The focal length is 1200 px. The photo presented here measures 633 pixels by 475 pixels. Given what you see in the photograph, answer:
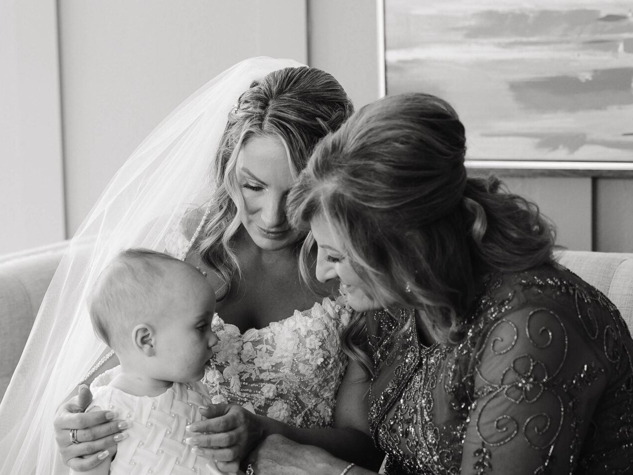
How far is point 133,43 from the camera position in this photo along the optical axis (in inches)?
150

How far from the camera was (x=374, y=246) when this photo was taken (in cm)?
185

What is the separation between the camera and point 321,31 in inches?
140

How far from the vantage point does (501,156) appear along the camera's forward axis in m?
3.31

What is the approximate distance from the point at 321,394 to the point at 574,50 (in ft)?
4.34

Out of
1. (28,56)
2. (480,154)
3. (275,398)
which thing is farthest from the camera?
(28,56)

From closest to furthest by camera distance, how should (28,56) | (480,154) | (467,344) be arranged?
(467,344) → (480,154) → (28,56)

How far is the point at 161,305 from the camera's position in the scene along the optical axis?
76.4 inches

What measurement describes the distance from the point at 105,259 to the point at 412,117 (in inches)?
34.6

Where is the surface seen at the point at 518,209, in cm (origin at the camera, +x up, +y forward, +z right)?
(5, 196, 32)

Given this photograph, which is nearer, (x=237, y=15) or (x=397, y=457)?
(x=397, y=457)

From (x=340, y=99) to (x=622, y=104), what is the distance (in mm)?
1060

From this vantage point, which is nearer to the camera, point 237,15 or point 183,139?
point 183,139

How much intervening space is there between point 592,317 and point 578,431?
0.17 metres

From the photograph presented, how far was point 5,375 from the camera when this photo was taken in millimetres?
2917

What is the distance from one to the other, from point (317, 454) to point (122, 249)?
643mm

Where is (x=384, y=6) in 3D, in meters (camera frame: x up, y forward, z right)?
(0.64, 3.39, 0.19)

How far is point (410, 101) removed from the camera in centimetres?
187

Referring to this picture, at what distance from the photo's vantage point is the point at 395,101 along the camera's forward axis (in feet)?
6.18

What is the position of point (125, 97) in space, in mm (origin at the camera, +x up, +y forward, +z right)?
(450, 3846, -613)

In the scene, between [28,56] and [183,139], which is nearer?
[183,139]

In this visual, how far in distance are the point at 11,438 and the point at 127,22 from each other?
1746mm

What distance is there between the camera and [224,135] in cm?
246
